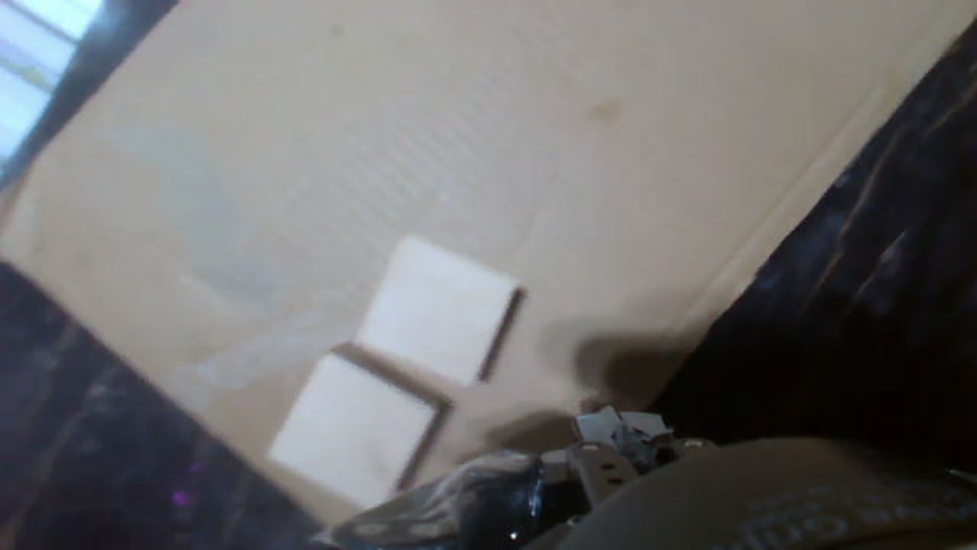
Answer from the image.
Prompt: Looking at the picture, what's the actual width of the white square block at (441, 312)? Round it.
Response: 5 cm

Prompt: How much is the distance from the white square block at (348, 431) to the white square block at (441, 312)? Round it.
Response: 6 cm

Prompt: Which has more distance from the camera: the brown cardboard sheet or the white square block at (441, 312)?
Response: the brown cardboard sheet

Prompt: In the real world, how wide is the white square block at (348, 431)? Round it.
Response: 5 cm

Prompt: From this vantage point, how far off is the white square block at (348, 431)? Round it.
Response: 28 cm

